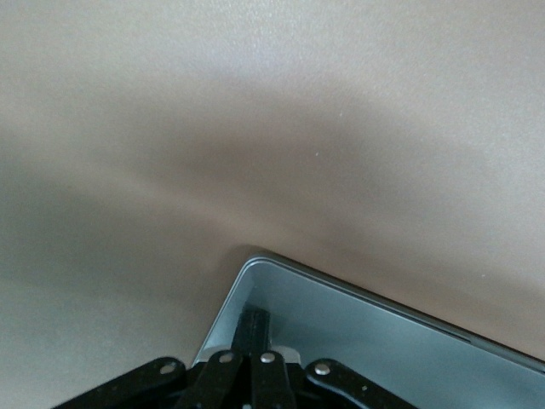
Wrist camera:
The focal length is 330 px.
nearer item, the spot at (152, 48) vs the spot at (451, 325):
the spot at (152, 48)
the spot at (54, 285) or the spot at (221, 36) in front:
the spot at (221, 36)
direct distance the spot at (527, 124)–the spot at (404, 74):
5.9 centimetres
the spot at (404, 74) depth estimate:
12.9 centimetres
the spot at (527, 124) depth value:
13.8 centimetres
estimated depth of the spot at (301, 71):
12.8 centimetres
